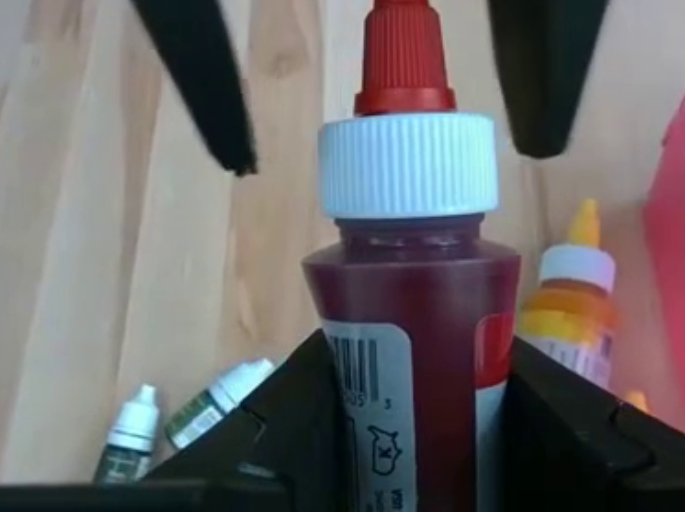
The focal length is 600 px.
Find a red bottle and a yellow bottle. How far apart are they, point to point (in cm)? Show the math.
Red bottle: at (412, 283), depth ~ 7.7 cm
Yellow bottle: at (566, 314), depth ~ 21.1 cm
Offset across the image ~ 6.7 cm
Depth offset = 21.1 - 7.7 = 13.4 cm
Straight-line distance = sqrt(offset across the image**2 + depth offset**2) = sqrt(6.7**2 + 13.4**2) = 15.0 cm
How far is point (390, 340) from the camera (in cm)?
7.8
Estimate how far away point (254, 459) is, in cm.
6.1
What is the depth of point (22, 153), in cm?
30.7
